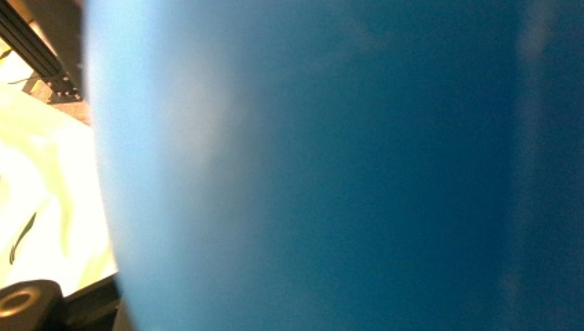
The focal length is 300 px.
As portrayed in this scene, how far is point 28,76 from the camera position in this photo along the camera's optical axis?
1.457 meters

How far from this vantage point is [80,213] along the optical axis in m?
0.348

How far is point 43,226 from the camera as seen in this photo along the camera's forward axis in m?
0.316

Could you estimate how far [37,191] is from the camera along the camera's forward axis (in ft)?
1.067

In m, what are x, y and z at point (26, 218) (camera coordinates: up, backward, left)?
(-0.056, -0.309, 0.275)

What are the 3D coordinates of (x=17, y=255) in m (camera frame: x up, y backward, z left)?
(-0.092, -0.302, 0.278)

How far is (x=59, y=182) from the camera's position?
0.342 meters

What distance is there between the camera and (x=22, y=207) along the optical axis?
31.3 centimetres

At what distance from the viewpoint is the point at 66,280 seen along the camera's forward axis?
0.317m

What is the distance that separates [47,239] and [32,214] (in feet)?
0.100

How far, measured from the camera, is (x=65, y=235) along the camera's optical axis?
327 millimetres

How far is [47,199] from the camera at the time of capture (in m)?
0.327

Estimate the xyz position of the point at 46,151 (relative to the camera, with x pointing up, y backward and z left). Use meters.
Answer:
(0.016, -0.340, 0.281)
